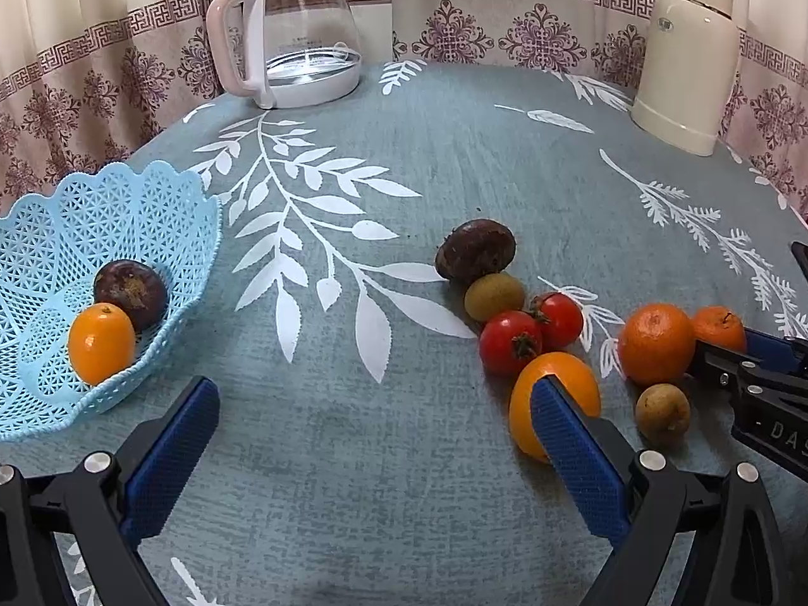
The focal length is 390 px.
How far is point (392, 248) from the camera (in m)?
0.231
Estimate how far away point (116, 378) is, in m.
0.108
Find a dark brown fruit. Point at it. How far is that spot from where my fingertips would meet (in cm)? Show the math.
Where the fingertips would meet: at (371, 372), depth: about 13.1 cm
Dark brown fruit: at (478, 249), depth: about 18.4 cm
Ahead = object depth - fingertip depth = 18.4 - 13.1 = 5.3 cm
Right of the fingertips: about 5.2 cm
Down from the fingertips: about -4.5 cm
Straight-line distance = sqrt(ahead^2 + right^2 + down^2) = sqrt(5.3^2 + 5.2^2 + (-4.5)^2) = 8.7 cm
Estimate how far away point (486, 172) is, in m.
0.289
